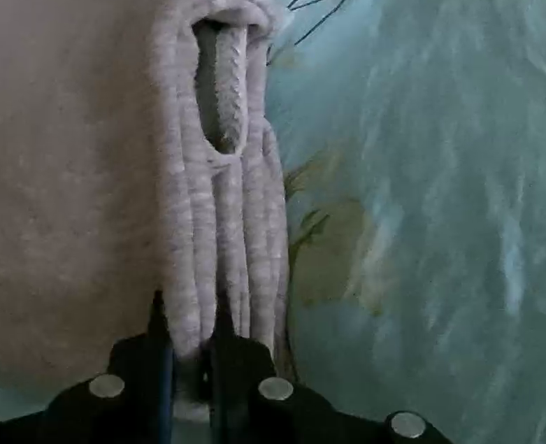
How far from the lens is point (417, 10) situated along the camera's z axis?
0.16 m

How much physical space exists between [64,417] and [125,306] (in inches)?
2.14

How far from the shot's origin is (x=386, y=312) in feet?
0.35

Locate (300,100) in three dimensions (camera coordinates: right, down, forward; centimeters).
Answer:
(1.1, -4.6, 15.9)

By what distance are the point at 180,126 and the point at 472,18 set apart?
121mm

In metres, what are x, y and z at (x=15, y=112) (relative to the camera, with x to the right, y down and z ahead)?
(-0.105, -0.045, 0.151)

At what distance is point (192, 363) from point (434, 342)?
58mm

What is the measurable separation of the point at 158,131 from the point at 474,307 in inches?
3.53

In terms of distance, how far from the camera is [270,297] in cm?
12.0

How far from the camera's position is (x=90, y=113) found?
136 millimetres

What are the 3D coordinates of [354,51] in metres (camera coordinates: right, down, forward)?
(0.035, -0.067, 0.162)

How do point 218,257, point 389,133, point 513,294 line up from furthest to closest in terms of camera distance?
point 389,133
point 218,257
point 513,294

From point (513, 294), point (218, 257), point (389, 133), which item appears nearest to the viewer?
point (513, 294)

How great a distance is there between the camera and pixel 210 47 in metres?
0.12

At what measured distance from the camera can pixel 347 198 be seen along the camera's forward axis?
0.427ft

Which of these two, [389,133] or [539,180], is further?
[389,133]

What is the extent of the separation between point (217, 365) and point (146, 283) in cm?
4.0

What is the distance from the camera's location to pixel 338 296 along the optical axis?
0.12 meters

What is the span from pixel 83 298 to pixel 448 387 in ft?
0.34

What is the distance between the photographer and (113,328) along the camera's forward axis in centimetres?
11.7

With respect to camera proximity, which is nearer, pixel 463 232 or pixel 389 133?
pixel 463 232

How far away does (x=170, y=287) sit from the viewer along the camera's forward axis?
0.10m

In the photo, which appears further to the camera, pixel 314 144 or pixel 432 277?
pixel 314 144
